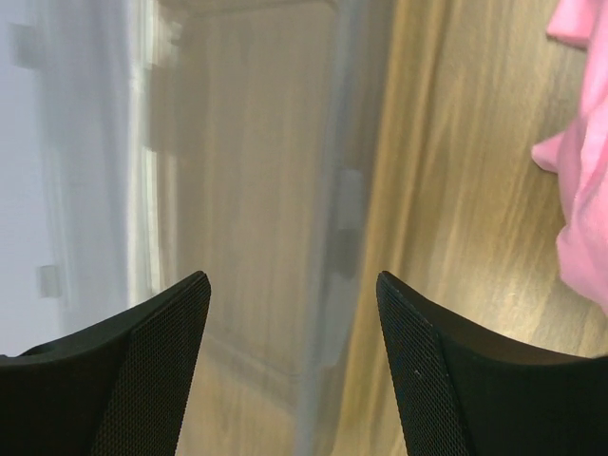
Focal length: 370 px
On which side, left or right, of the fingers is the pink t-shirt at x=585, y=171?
right
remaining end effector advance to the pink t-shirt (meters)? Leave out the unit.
0.018
